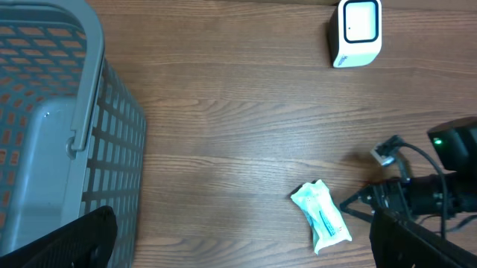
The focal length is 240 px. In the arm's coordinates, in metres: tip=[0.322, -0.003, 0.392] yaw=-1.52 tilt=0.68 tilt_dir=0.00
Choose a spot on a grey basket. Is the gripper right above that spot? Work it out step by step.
Grey basket: at (73, 121)
Going straight down, the gripper lands at: (232, 195)
Gap right in the picture ≈ -0.150 m
Gap up in the picture ≈ 0.072 m
Picture right, in the arm's axes = (cos(yaw), sin(yaw)) = (cos(-1.52), sin(-1.52)) = (0.051, -0.999)
Picture up, in the arm's axes = (-sin(yaw), cos(yaw)) = (0.999, 0.051)
Move = gap right · picture right + gap up · picture up = -0.150 · (0.051, -0.999) + 0.072 · (0.999, 0.051) = (0.064, 0.154) m
New position = tip + move = (0.322, -0.003) + (0.064, 0.154) = (0.386, 0.151) m
Distance to move = √(0.064² + 0.154²) = 0.167 m
Lined up (within 0.02 m)? 0.167 ≥ 0.02, so no
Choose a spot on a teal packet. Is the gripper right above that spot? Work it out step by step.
Teal packet: at (311, 197)
Going straight down, the gripper lands at: (232, 195)
Gap right in the picture ≈ 0.153 m
Gap up in the picture ≈ -0.002 m
Picture right, in the arm's axes = (cos(yaw), sin(yaw)) = (cos(-1.52), sin(-1.52)) = (0.051, -0.999)
Picture up, in the arm's axes = (-sin(yaw), cos(yaw)) = (0.999, 0.051)
Move = gap right · picture right + gap up · picture up = 0.153 · (0.051, -0.999) + (-0.002) · (0.999, 0.051) = (0.006, -0.153) m
New position = tip + move = (0.322, -0.003) + (0.006, -0.153) = (0.328, -0.156) m
Distance to move = √(0.006² + (-0.153)²) = 0.153 m
Lined up (within 0.02 m)? 0.153 ≥ 0.02, so no
